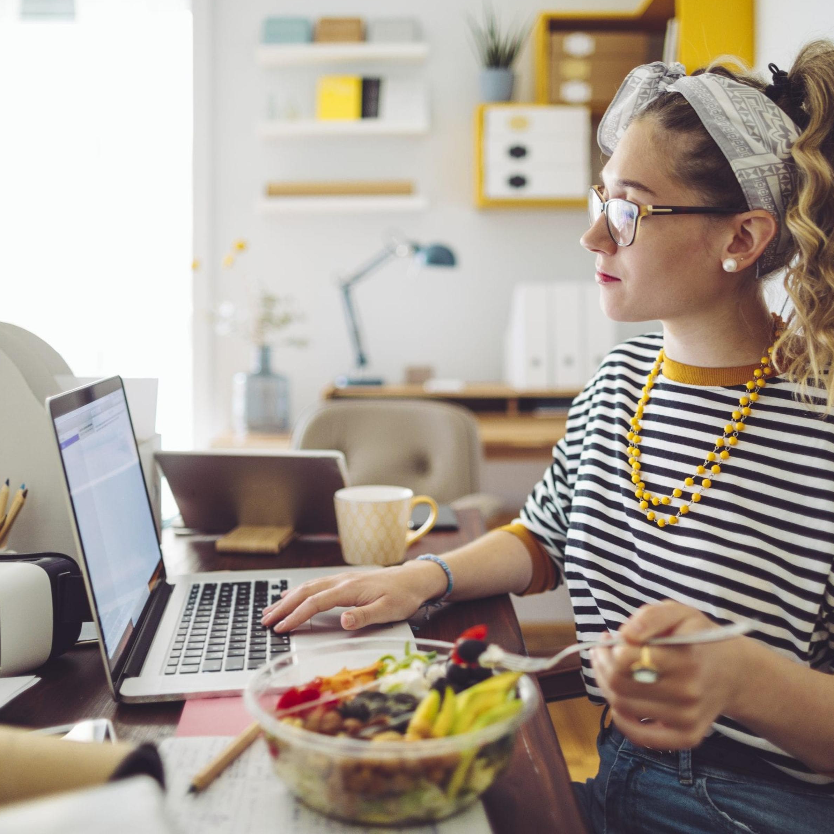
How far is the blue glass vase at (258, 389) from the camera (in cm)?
307.0
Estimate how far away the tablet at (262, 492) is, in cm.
128.7
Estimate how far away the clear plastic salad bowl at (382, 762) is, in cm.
50.6
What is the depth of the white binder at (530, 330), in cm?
298.8
